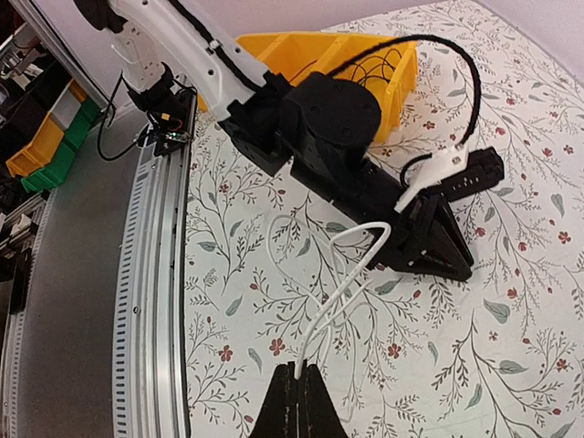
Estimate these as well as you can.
Which object, pixel (517, 203) or pixel (492, 79), has more distance to the camera?
Answer:
pixel (492, 79)
Of the two, pixel (323, 422) and pixel (532, 264), which one is farther back?
Answer:
pixel (532, 264)
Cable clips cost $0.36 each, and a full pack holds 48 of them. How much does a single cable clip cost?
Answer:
$0.36
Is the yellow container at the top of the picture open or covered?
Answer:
It is open at the top, with some dark wires visible inside.
How far is pixel (323, 422) away from the yellow bin at (300, 46)? Use meters. Round it.
Answer:
0.56
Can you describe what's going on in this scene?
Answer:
A black and white robot arm reaches over a light, flower-patterned surface, where there is a thin white cord-like item. Dark gripper fingers show at the bottom edge, and an open yellow container sits at the back. On the left are a grey surface with a metal rail, more equipment, and yellow and green containers.
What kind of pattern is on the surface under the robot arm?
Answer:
It is a pale surface printed with a floral pattern of thin branches, grey-green leaves and small reddish flowers.
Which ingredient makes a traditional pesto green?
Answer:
Fresh basil
So how far away from us is the yellow bin at (300, 46) in this picture? Use meters. Round it.
Answer:
0.50
